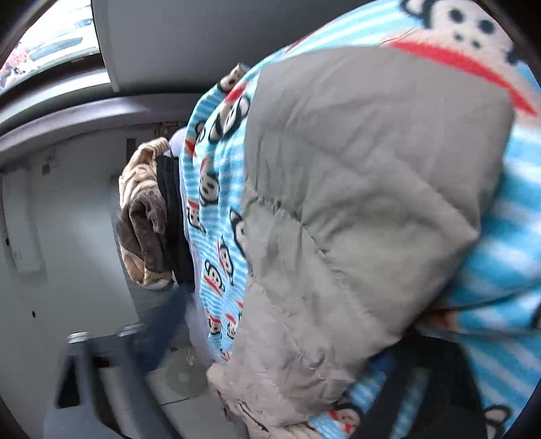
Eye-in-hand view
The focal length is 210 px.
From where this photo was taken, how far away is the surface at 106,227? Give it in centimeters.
128.5
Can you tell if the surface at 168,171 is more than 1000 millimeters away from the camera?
No.
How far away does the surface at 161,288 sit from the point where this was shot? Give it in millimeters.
1539
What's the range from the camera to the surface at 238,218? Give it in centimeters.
23.6
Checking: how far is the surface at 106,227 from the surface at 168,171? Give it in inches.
47.3
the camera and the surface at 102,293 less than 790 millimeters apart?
No.
